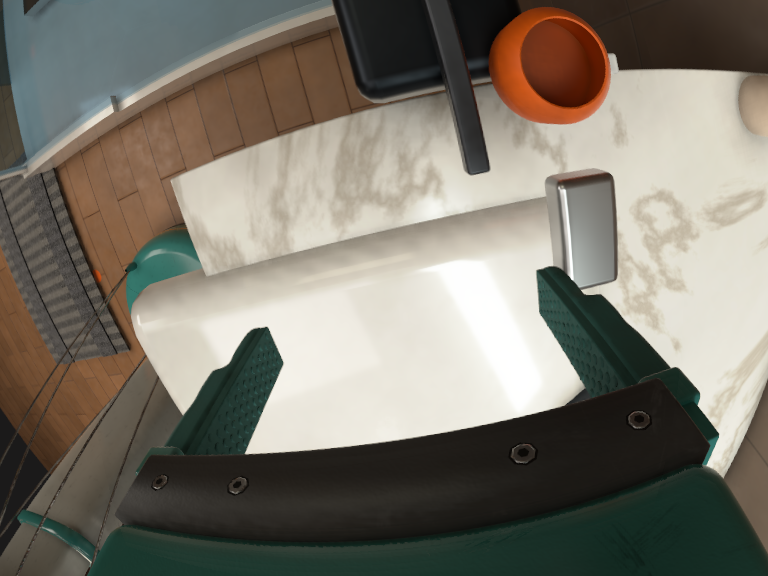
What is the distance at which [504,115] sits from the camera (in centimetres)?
22.7

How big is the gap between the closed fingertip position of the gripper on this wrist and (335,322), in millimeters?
130

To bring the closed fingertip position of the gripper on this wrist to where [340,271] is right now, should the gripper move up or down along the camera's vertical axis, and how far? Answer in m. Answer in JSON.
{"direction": "up", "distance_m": 0.024}

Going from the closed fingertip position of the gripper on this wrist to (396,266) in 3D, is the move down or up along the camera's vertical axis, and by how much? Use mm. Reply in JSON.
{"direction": "up", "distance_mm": 28}

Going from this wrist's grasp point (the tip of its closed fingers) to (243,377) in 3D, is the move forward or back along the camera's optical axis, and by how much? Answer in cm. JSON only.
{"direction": "back", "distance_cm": 2.5}

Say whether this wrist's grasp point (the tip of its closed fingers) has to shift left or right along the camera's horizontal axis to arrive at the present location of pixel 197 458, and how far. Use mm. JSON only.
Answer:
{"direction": "left", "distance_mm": 47}

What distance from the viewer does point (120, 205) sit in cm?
120.8

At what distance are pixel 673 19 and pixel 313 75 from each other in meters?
0.965

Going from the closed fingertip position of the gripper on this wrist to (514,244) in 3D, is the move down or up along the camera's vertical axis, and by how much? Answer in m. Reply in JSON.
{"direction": "up", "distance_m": 0.042}

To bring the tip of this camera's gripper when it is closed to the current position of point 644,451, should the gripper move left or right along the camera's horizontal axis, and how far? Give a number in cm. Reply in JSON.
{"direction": "right", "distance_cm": 3.2}

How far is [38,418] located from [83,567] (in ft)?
8.111

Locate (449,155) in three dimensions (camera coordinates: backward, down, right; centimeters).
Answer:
(-24.1, -8.8, 4.3)

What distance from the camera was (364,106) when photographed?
3.464 feet

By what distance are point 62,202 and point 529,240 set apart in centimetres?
176.1

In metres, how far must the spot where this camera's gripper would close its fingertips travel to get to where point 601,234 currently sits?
0.090

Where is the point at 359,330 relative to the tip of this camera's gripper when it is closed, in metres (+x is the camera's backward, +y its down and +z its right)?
(-0.124, 0.018, -0.025)

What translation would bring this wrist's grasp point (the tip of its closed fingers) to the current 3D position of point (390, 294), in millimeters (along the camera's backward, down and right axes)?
(-111, -9, -3)

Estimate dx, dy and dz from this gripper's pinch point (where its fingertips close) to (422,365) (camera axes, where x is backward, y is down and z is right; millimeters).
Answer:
(-134, 46, 22)

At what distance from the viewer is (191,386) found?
0.311 meters

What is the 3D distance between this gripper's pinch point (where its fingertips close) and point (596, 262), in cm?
8.6
